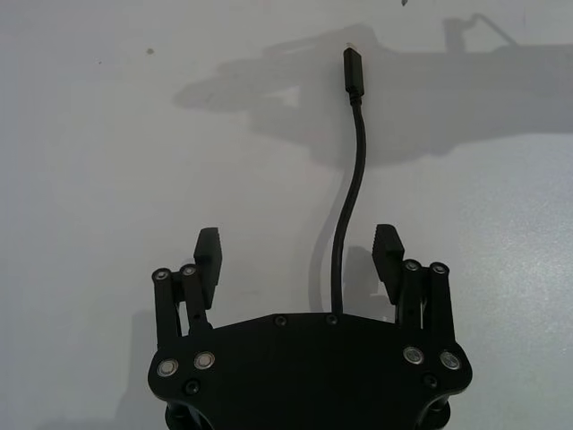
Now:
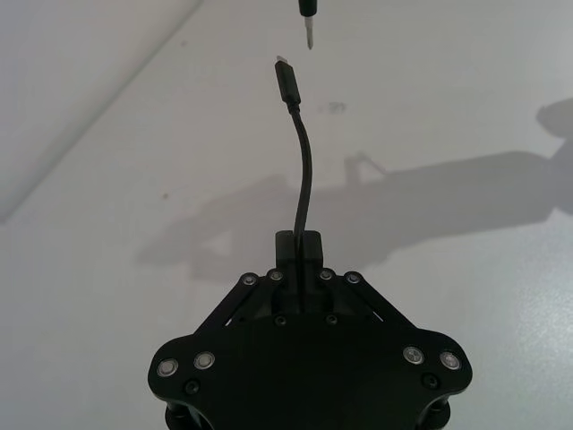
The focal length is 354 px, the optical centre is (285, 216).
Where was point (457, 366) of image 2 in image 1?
on the gripper
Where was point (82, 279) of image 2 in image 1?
[42, 142]
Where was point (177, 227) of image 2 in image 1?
[174, 91]
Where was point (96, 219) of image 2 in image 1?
[62, 67]
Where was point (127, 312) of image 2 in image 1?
[101, 189]
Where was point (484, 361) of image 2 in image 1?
[566, 306]
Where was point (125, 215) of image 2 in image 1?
[103, 66]
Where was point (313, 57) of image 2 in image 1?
out of view
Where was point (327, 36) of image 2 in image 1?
out of view
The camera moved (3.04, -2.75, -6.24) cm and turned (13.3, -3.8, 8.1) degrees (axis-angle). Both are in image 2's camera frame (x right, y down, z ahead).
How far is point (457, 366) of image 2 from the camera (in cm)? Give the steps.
Same point in image 1: it moves with the camera, so can't triangulate
Depth by eye ≈ 9.9 cm
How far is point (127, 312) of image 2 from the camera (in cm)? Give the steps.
Same point in image 1: (101, 189)
Lens distortion: small
With the camera's turn undone = (101, 189) rotated by (-13.3, 3.8, -8.1) degrees = (131, 295)
Parallax in y = 295 - 312 = -17 px
Pixels from centre = 295 - 216 = 79 px
Depth = (focal length × move down - pixels from centre × move ahead) / parallax = (354 × (-2.75) - 79 × (-6.24)) / (-17) = (-973.5 - (-492.96)) / (-17) = -480.54 / (-17) = 28.3 cm
